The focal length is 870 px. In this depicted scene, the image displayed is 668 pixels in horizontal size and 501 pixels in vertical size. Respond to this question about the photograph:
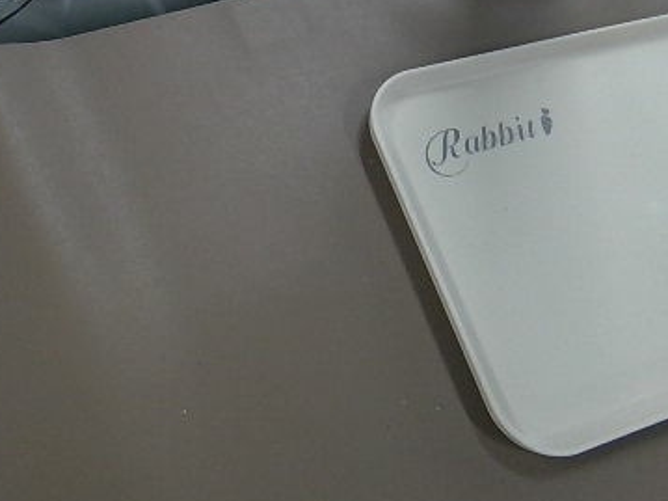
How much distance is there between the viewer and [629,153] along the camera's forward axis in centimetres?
52.5

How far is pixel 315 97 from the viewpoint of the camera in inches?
18.96

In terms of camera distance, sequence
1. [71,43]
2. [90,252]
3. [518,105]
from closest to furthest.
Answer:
1. [90,252]
2. [71,43]
3. [518,105]

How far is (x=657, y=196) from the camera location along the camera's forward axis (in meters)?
0.520

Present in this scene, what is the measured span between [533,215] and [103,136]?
0.778 feet

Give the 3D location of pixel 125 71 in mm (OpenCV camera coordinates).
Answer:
(-111, -96, 455)

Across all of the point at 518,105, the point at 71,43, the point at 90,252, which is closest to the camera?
the point at 90,252

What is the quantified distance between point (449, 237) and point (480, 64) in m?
0.111

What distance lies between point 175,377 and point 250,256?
0.241 ft

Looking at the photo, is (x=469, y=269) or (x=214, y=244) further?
(x=469, y=269)

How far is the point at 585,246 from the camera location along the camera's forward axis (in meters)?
0.493

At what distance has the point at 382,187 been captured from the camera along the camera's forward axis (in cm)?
47.3

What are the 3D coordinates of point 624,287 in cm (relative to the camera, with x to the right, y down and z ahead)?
(15.7, 2.0, 49.0)

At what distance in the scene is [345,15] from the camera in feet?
1.666

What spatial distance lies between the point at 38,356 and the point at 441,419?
0.197 metres

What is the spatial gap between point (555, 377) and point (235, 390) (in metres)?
0.167

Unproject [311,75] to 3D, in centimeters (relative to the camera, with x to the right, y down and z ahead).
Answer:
(-1.3, -9.8, 48.7)

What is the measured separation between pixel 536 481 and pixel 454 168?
169 millimetres

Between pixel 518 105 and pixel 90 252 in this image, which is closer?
pixel 90 252

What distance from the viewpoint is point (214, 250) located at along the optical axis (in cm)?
43.3

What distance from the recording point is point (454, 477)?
16.75 inches

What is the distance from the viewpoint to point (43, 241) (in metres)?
0.410
